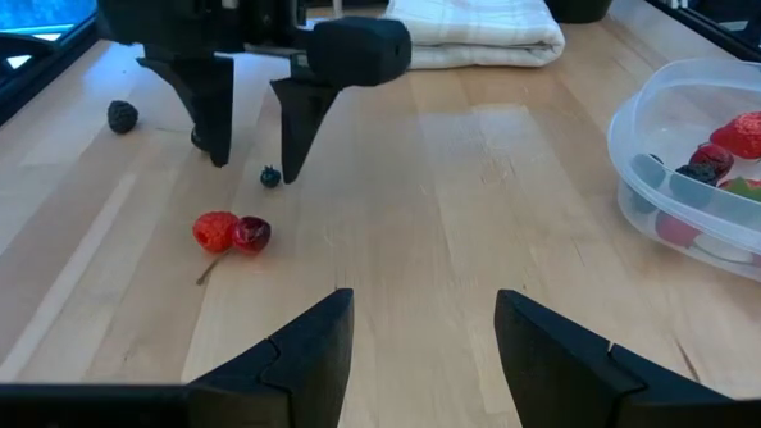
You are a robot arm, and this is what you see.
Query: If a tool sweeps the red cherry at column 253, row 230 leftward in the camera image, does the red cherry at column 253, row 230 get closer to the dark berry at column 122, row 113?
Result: yes
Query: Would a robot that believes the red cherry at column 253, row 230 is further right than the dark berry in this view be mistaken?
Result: no
